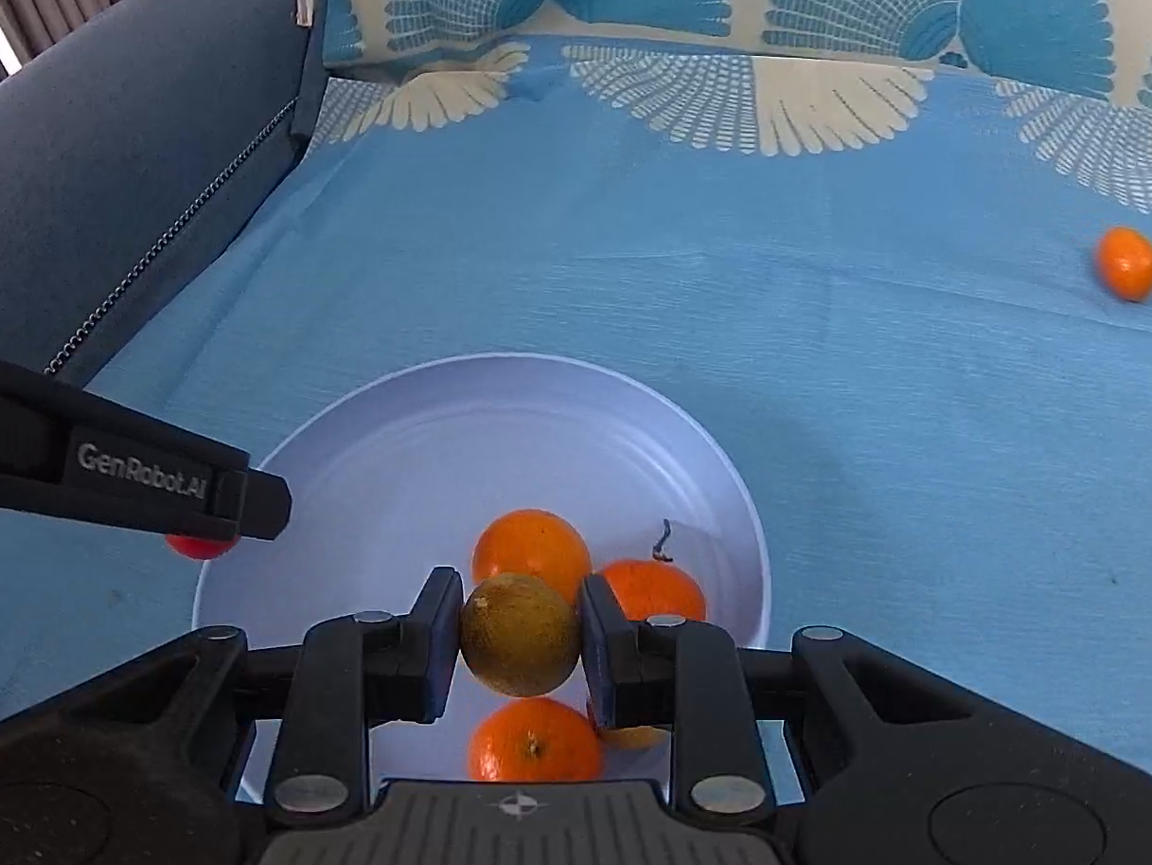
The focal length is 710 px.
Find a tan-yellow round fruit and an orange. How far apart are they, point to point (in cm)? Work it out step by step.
Tan-yellow round fruit: pixel (521, 639), depth ≈ 12.1 cm
Orange: pixel (531, 738), depth ≈ 17.8 cm
Difference across the image ≈ 4.7 cm
Depth difference = 17.8 - 12.1 = 5.7 cm
Distance = √(difference across the image² + depth difference²) = √(4.7² + 5.7²) = 7.4 cm
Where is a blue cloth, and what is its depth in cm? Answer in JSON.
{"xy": [1010, 473], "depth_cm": 22.7}
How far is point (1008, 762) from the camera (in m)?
0.053
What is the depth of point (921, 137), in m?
0.359
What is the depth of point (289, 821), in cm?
5.4
